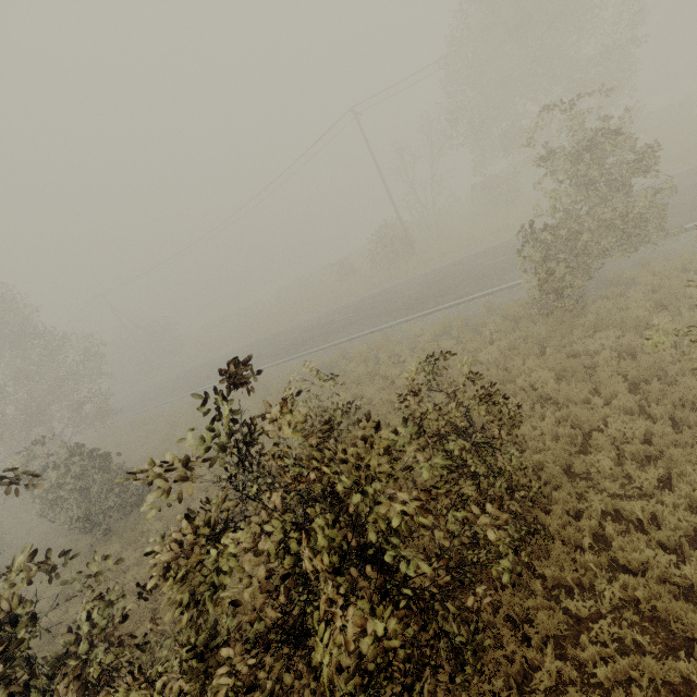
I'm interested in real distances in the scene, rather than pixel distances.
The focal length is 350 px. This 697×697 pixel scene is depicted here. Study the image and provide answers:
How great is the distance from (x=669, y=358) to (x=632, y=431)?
2.41 metres

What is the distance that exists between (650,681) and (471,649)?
2.59m

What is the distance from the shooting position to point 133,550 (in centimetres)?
1266

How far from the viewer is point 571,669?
4.92 metres

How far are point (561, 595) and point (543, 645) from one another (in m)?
0.81

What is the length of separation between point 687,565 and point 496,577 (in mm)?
2795

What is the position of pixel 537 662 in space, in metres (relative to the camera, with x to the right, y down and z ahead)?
(2.63, 4.37, 4.85)

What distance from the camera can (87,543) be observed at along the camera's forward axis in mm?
14031

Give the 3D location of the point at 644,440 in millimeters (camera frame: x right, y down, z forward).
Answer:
(6138, 1910, 7234)

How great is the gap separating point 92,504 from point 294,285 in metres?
33.6

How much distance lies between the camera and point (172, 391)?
1225 inches

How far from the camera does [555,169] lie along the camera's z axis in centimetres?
1068

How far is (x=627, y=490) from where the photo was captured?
6.58 metres

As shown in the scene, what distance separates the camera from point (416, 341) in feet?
52.5

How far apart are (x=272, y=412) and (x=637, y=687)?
6.01 metres

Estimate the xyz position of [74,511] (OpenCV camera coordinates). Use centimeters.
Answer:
(-1066, 634, 1356)

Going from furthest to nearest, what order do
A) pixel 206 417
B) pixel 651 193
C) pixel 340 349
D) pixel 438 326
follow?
pixel 206 417 → pixel 340 349 → pixel 438 326 → pixel 651 193

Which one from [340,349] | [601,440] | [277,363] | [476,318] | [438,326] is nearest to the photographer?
[601,440]

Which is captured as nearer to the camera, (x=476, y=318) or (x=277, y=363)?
(x=476, y=318)

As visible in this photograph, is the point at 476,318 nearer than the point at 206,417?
Yes

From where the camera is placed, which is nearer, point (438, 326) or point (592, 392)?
point (592, 392)
